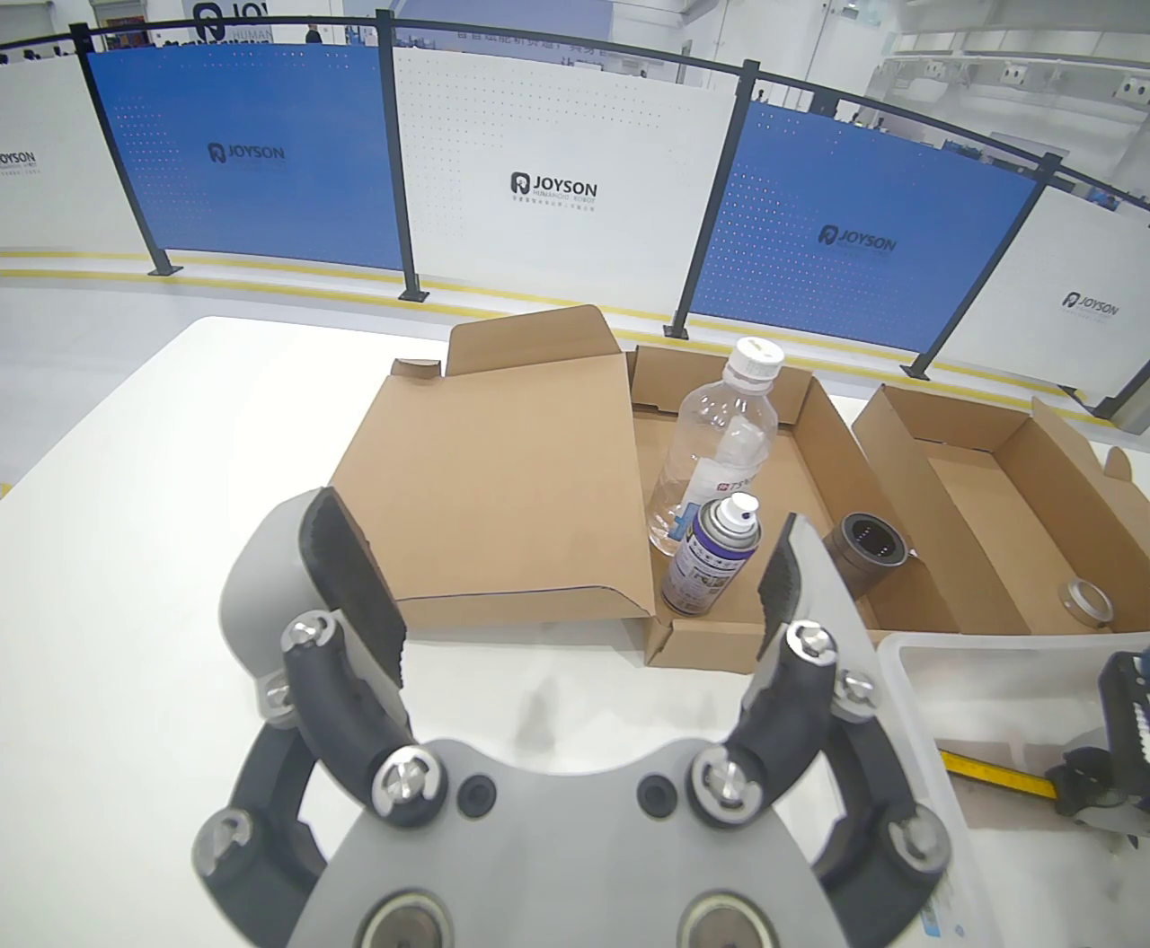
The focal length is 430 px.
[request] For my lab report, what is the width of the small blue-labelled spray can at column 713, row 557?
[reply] 4.0 cm
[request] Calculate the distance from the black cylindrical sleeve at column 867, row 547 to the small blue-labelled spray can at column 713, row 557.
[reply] 14.5 cm
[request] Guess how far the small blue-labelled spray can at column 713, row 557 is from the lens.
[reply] 27.5 cm
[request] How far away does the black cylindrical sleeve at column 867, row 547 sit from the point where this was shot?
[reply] 32.4 cm
